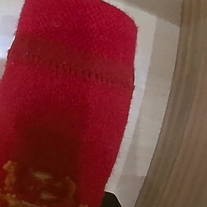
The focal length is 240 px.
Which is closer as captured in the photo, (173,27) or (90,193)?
(90,193)

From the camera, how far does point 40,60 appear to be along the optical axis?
6.7cm

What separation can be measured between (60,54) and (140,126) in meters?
0.10

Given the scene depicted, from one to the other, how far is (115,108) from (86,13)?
31 mm

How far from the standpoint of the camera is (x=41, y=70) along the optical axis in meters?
0.07

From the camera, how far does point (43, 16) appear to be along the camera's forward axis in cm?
6.8

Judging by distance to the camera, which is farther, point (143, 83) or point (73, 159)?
point (143, 83)

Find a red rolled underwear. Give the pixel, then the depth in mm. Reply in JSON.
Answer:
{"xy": [58, 134], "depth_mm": 69}

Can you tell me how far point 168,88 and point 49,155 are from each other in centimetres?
11.0

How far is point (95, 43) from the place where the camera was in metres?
0.07

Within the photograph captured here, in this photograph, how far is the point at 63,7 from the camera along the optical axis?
0.07m

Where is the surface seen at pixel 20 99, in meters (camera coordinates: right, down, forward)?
(-0.024, -0.001, 0.067)

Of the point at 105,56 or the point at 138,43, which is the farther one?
the point at 138,43

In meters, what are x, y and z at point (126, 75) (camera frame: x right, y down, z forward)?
(0.008, -0.009, 0.078)

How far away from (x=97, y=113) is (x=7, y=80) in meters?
0.03

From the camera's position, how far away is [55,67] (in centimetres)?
6.7

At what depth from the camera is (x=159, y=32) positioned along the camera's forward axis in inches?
5.87

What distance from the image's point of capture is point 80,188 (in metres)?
0.07
